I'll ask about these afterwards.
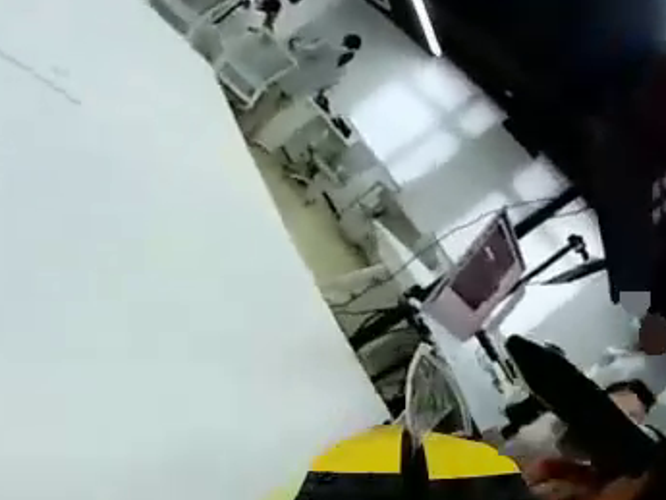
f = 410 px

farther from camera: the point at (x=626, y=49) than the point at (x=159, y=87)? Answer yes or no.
yes
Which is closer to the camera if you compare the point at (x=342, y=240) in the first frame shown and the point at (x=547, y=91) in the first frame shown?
point at (x=547, y=91) in the first frame shown
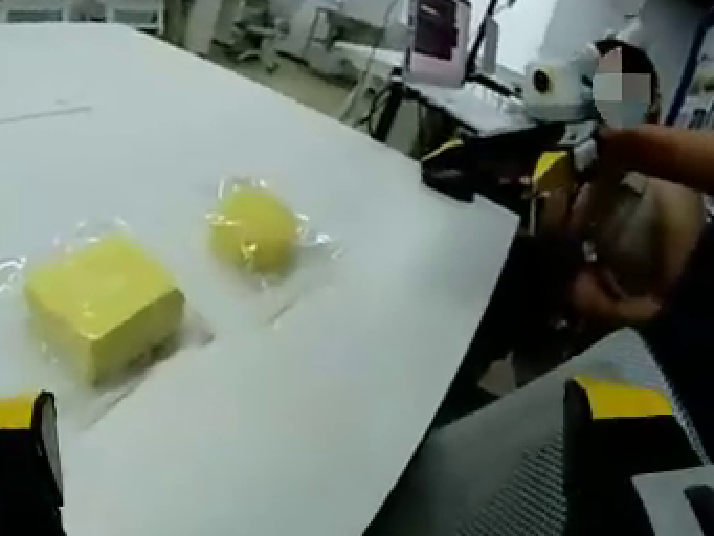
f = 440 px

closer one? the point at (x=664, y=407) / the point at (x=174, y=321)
point at (x=664, y=407)
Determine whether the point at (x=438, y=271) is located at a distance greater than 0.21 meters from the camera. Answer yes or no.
yes
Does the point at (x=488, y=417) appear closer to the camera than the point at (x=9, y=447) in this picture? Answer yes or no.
no
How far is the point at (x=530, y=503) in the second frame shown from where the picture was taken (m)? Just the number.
0.19
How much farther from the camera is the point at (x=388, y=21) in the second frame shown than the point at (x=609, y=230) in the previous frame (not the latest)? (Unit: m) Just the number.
3.51
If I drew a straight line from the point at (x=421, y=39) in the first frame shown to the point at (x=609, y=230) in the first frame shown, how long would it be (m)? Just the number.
5.51
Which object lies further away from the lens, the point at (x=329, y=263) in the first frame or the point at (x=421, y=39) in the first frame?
point at (x=421, y=39) in the first frame
